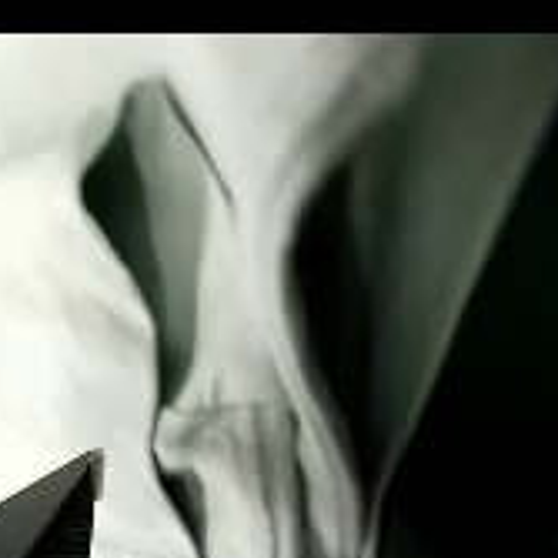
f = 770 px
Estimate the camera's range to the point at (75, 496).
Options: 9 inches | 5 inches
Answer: 5 inches
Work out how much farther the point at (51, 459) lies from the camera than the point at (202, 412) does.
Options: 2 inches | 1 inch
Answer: 2 inches
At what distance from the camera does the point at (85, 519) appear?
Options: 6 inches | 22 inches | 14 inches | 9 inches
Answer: 6 inches
